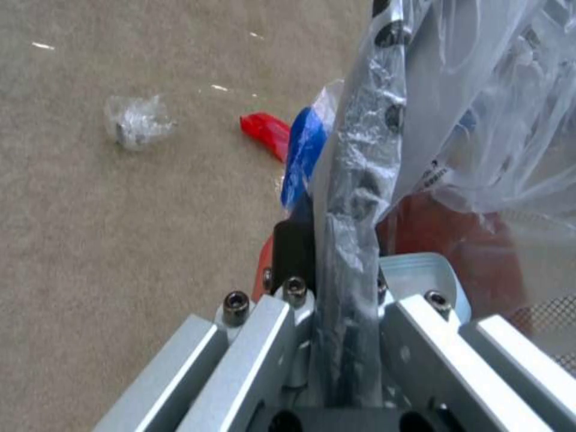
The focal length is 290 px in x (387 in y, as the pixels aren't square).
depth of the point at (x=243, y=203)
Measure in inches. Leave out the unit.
22.3

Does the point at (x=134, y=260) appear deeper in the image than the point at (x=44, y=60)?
no

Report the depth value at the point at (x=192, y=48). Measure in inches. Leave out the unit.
26.7

